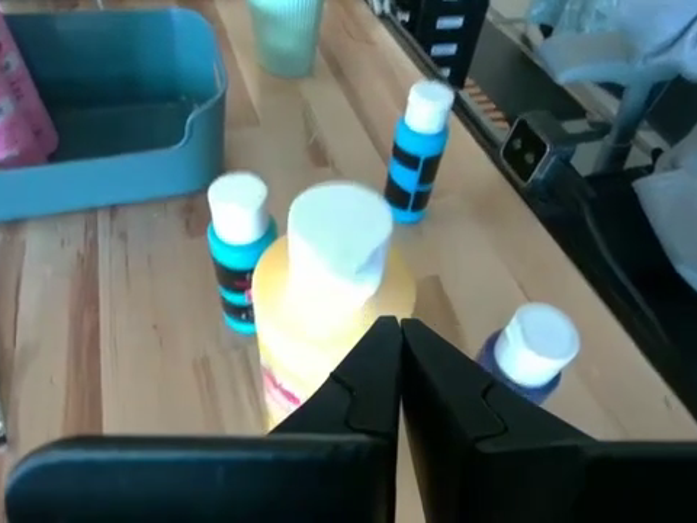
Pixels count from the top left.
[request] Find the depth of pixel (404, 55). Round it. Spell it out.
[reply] fifty-two centimetres
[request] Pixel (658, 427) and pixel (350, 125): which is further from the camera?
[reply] pixel (350, 125)
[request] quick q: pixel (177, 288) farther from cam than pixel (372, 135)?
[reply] no
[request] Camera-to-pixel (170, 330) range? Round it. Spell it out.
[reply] twenty-eight centimetres
